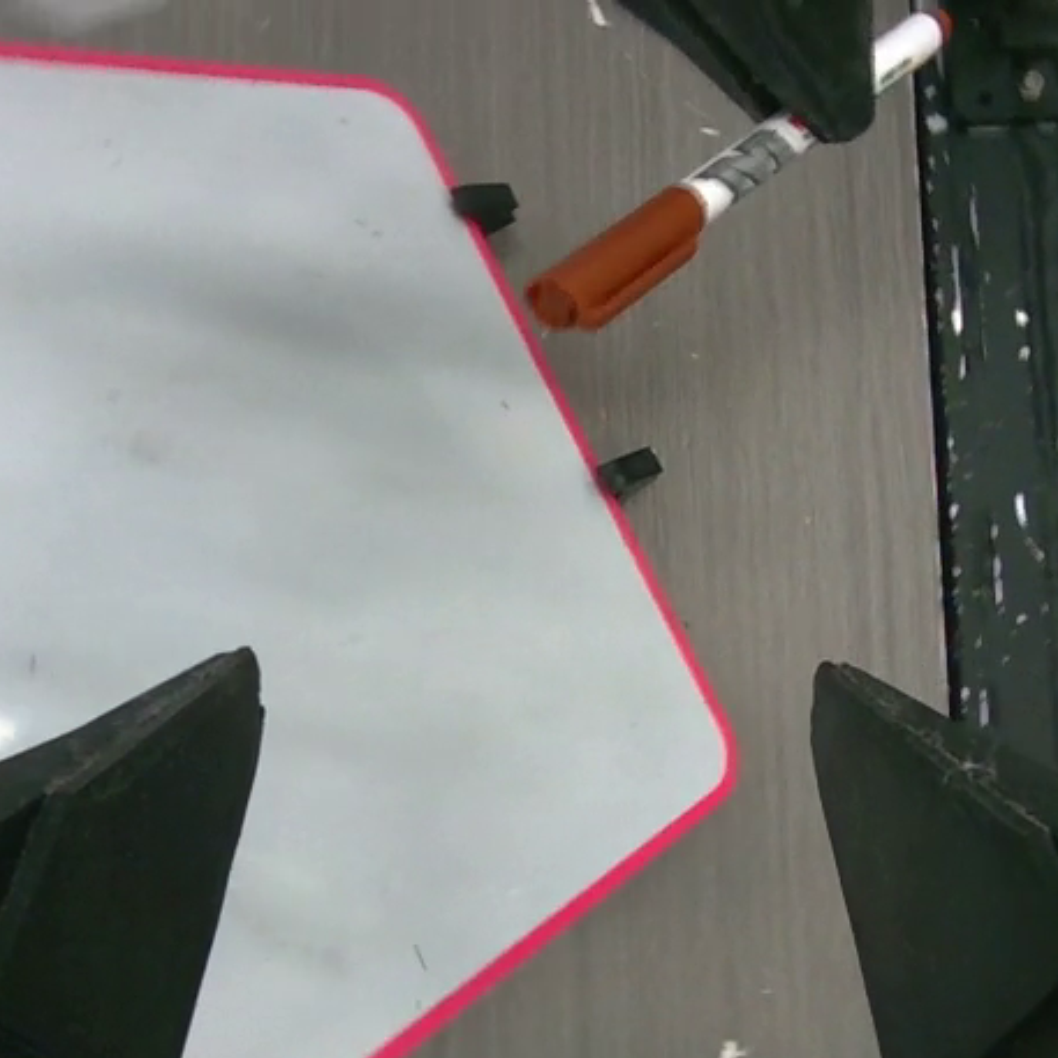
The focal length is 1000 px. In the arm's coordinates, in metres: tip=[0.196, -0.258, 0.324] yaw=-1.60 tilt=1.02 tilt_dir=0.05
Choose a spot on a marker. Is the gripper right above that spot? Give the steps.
Marker: at (642, 248)
Where the gripper would land: (620, 696)
Gap right in the picture ≈ 0.016 m
Gap up in the picture ≈ 0.080 m
Picture right, in the arm's axes = (cos(yaw), sin(yaw)) = (cos(-1.60), sin(-1.60)) = (-0.029, -1.000)
Picture up, in the arm's axes = (-sin(yaw), cos(yaw)) = (1.000, -0.029)
Move = gap right * picture right + gap up * picture up = 0.016 * (-0.029, -1.000) + 0.080 * (1.000, -0.029) = (0.080, -0.018) m
Target = tip + move = (0.196, -0.258) + (0.080, -0.018) = (0.276, -0.276) m
Distance to move = sqrt(0.080^2 + (-0.018)^2) = 0.082 m
Lined up (within 0.02 m)? 0.082 >= 0.02, so no
